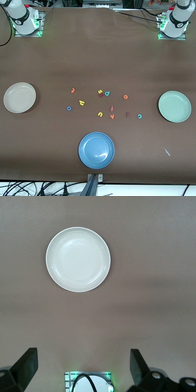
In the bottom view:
Tell me how far it is between the beige plate seen at <78, 259> and the spot at <155, 261>.
[A] 43.5 centimeters
[B] 14.3 centimeters
[C] 24.9 centimeters
[D] 75.8 centimeters
C
How much farther than the spot at <186, 236> is the spot at <145, 343> from the camera?
[A] 11.7 centimeters
[B] 16.4 centimeters
[C] 8.3 centimeters
[D] 23.0 centimeters
A
closest to cam between the spot at <171, 384> and the spot at <155, 261>?
[A] the spot at <171, 384>
[B] the spot at <155, 261>
A
Verify: the spot at <168, 285> has smaller depth from the camera than the spot at <143, 204>.
[A] Yes
[B] No
B
Tell me how far into the scene the beige plate seen at <78, 259> sits, measured from the camera.
[A] 50.4 centimeters
[B] 35.0 centimeters
[C] 72.4 centimeters
A
